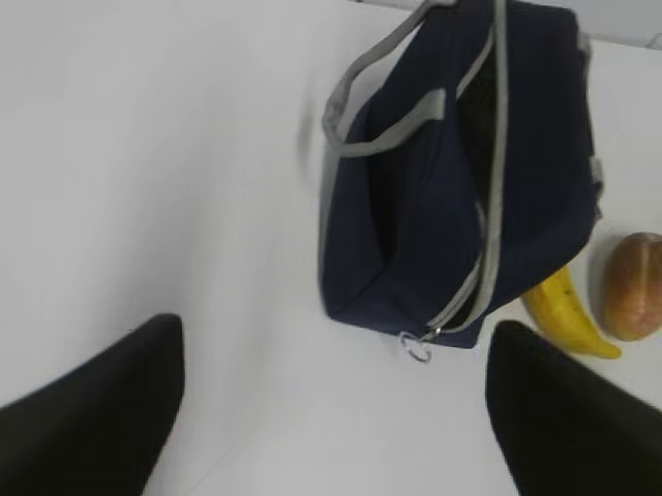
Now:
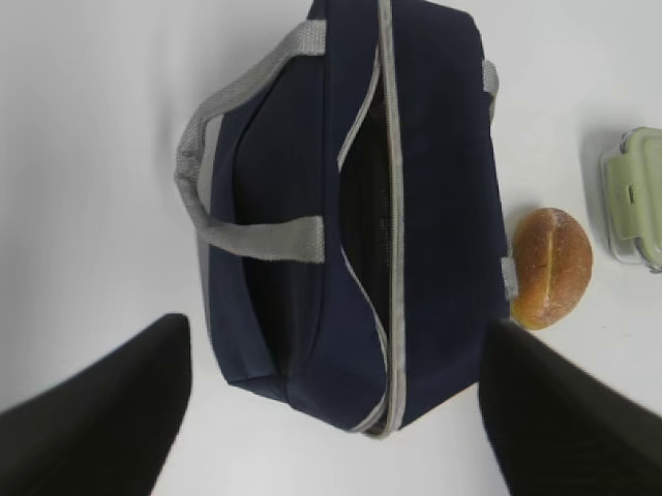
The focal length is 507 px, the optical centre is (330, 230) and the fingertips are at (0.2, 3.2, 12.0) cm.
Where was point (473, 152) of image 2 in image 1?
[569, 83]
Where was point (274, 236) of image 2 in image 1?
[400, 126]
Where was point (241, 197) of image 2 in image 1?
[366, 131]
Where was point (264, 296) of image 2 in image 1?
[378, 199]
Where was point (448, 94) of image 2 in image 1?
[546, 46]
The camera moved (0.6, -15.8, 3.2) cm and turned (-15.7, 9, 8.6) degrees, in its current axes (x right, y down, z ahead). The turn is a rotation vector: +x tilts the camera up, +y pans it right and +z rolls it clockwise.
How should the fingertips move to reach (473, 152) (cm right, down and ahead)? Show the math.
In image 1: (569, 83)
Lens distortion: small
Without the rotation = (569, 83) rotated by (15.7, -9, -8.6) degrees = (466, -103)
Shift in y = -103 - 152 = -255 px
Pixels from centre = -103 - 230 = -333 px
Depth = (focal length * move down - pixels from centre * move ahead) / shift = (507 * (-15.8) - (-333) * 3.2) / (-255) = (-8010.6 - (-1065.6)) / (-255) = -6945 / (-255) = 27.2 cm
Right of the camera = (x - centre x) * depth / focal length = (473 - 330) * 27.2 / 507 = 7.7 cm
Down from the camera = (y - centre y) * depth / focal length = (152 - 230) * 27.2 / 507 = -4.2 cm
From the fingertips = (right, down, depth) - fingertips = (7.7, -4.2, 27.2) - (0.2, 3.2, 12.0) = (7.5, -7.4, 15.2) cm
Between the fingers? no
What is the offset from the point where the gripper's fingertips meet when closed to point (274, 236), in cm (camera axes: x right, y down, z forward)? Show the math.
In image 1: (400, 126)
Lens distortion: small
Without the rotation = (400, 126) rotated by (15.7, -9, -8.6) degrees = (294, -34)
Shift in y = -34 - 236 = -270 px
Pixels from centre = -34 - 230 = -264 px
Depth = (focal length * move down - pixels from centre * move ahead) / shift = (507 * (-15.8) - (-264) * 3.2) / (-270) = (-8010.6 - (-844.8)) / (-270) = -7165.8 / (-270) = 26.5 cm
Right of the camera = (x - centre x) * depth / focal length = (274 - 330) * 26.5 / 507 = -2.9 cm
Down from the camera = (y - centre y) * depth / focal length = (236 - 230) * 26.5 / 507 = 0.3 cm
From the fingertips = (right, down, depth) - fingertips = (-2.9, 0.3, 26.5) - (0.2, 3.2, 12.0) = (-3.1, -2.9, 14.5) cm
Between the fingers? no
